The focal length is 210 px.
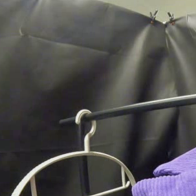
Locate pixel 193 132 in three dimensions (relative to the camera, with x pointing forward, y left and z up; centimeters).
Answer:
(74.0, -37.2, -15.1)

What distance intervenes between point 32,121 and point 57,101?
0.342 feet

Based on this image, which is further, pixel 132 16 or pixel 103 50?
pixel 132 16

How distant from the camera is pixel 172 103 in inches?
12.25

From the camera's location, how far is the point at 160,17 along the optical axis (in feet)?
3.89

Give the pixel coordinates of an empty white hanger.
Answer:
[71,171]

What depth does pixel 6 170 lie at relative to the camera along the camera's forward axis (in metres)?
0.48

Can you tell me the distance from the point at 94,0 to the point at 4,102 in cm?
67.7

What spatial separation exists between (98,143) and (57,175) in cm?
16.6

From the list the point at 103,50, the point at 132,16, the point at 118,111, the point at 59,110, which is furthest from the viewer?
the point at 132,16

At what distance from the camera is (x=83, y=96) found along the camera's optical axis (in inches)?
26.50

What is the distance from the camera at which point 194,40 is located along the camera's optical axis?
918 mm

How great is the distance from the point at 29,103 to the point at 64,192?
293mm

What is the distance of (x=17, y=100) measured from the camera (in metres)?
0.56

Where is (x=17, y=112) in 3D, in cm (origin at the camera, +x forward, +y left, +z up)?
(54.5, 22.6, -3.1)

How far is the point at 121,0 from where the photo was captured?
1.06m

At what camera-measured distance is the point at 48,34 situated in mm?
697

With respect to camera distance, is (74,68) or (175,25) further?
(175,25)
